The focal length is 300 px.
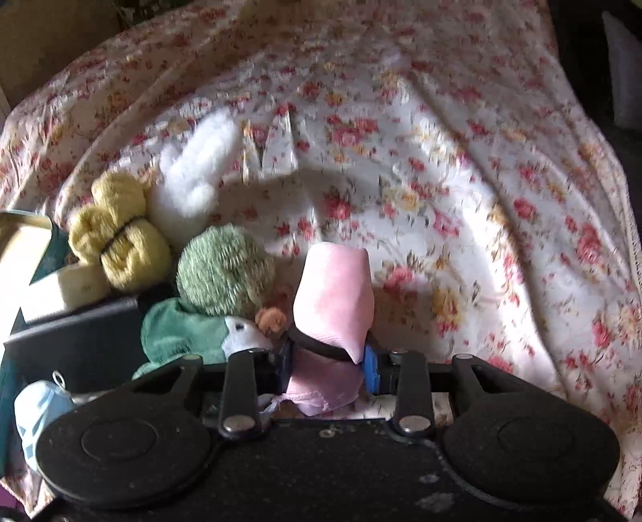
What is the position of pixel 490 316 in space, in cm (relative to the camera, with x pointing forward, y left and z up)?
(17.6, -10.7, -3.5)

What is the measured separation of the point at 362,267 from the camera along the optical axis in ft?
0.45

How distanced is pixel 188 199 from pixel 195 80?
0.29m

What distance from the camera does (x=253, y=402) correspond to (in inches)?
2.50

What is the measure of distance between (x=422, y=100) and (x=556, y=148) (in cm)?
19.4

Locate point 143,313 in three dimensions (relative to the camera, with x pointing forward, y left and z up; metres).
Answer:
(0.154, 0.112, -0.030)

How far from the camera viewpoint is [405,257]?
0.20m

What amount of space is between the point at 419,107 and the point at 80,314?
1.120 feet

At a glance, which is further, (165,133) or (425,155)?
(165,133)

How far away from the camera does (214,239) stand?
16.7 centimetres

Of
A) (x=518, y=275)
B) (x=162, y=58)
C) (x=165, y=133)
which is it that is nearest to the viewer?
(x=518, y=275)

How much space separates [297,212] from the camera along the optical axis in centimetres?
22.6

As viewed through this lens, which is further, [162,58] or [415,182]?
[162,58]

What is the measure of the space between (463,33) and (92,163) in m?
0.68

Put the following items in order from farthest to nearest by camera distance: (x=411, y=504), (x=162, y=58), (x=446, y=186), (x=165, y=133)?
(x=162, y=58), (x=165, y=133), (x=446, y=186), (x=411, y=504)

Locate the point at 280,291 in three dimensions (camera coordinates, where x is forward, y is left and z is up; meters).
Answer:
(0.204, 0.034, -0.019)

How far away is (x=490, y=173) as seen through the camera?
0.787 ft

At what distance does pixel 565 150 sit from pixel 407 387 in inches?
15.71

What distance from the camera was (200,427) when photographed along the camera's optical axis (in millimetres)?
51

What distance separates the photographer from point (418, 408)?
0.200 ft

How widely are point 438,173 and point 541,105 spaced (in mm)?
323

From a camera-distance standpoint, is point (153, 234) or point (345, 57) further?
point (345, 57)

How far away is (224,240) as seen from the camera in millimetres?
167
